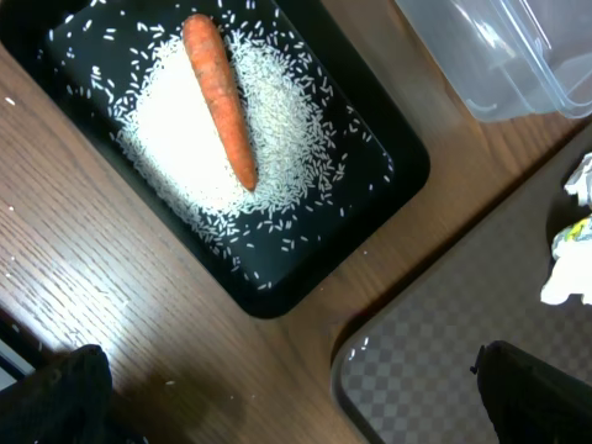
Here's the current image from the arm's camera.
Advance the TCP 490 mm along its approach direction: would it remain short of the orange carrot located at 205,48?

nope

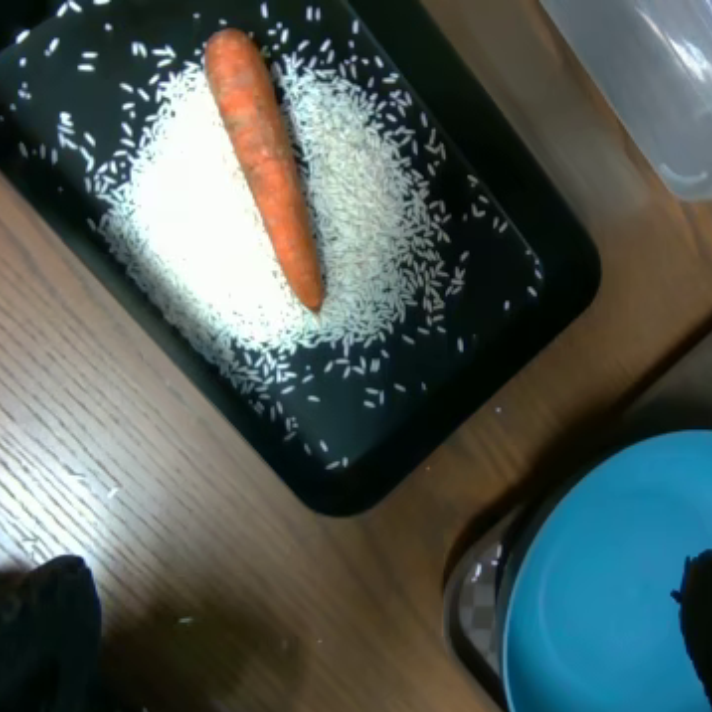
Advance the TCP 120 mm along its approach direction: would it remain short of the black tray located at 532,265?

yep

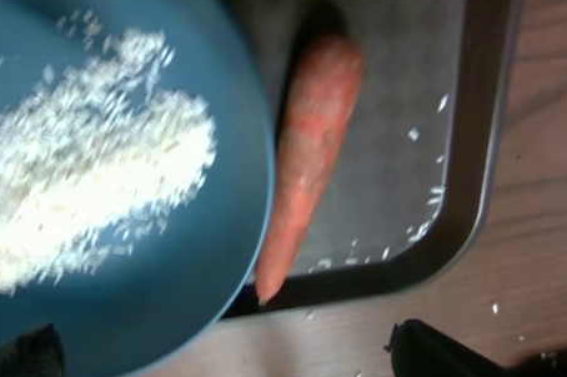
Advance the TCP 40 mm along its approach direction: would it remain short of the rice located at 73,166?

yep

